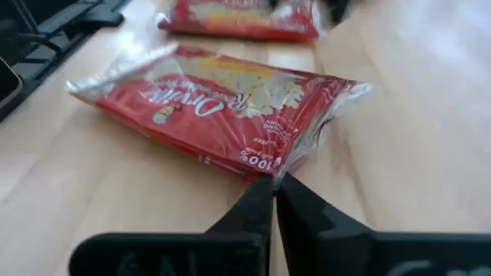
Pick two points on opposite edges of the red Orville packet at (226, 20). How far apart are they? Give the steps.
Real size ~ 17.3 cm
Edges: (158, 20), (320, 20)
Apparent size = 320 - 158 = 162 px
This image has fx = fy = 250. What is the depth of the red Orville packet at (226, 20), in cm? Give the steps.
Distance from the camera = focal length * real size / apparent size = 250 * 17.3 / 162 = 26.7 cm
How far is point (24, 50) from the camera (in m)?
0.195
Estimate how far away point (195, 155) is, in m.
0.128
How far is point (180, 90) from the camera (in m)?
0.157
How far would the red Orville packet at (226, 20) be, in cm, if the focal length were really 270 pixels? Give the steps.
Distance from the camera = focal length * real size / apparent size = 270 * 17.3 / 162 = 28.8 cm
